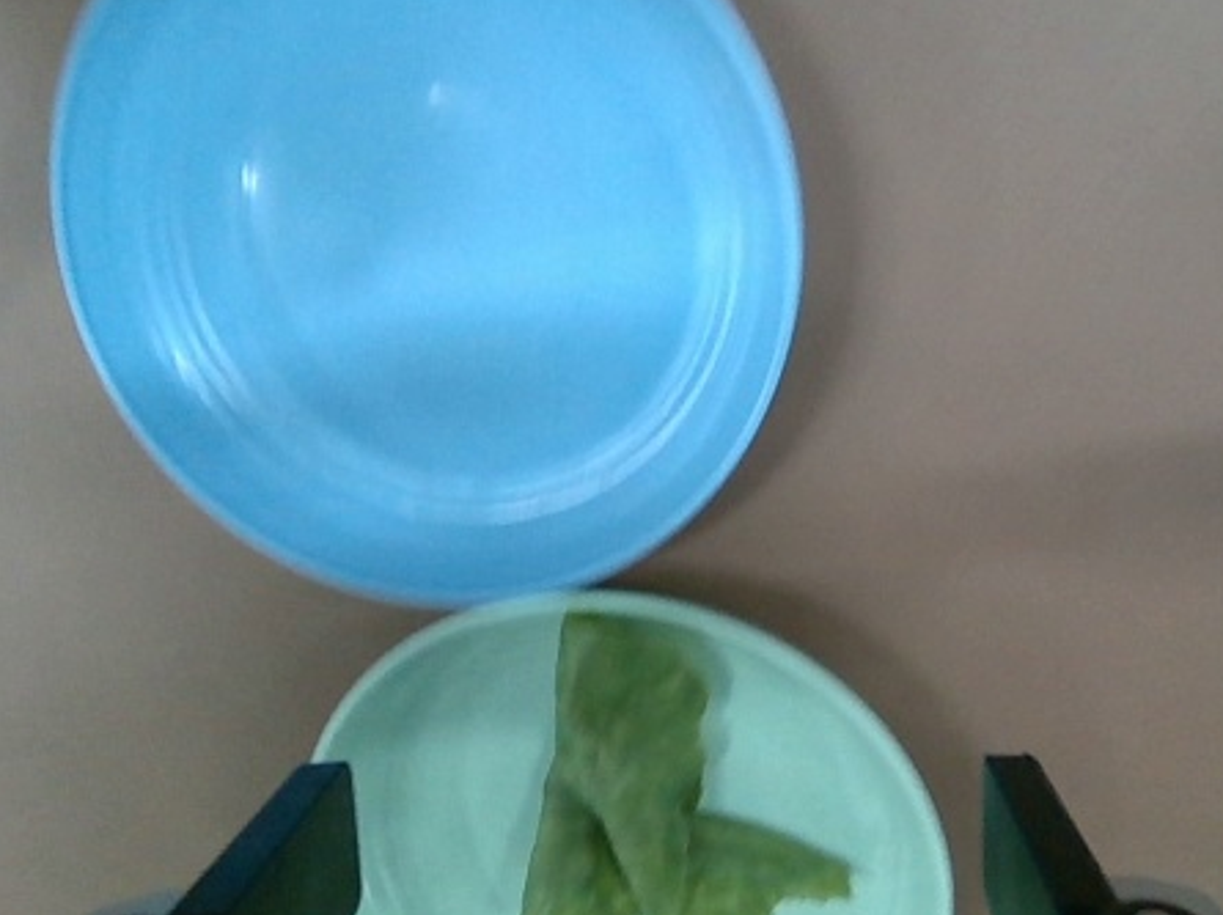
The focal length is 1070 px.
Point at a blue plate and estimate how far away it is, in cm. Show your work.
Location: (419, 215)
Edge pixels: (133, 427), (733, 4)
Span in the image = sqrt((733 - 133)^2 + (427 - 4)^2) = 734 px
True span ≈ 19.7 cm
Depth = focal length * true span / span in the image = 1070 * 19.7 / 734 = 28.7 cm
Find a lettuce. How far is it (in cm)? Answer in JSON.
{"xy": [638, 809], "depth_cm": 29.8}
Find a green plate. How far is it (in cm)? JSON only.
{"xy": [452, 781], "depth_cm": 33.1}
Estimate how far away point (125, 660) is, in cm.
34.3
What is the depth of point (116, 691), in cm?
34.7
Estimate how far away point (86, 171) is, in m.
0.276
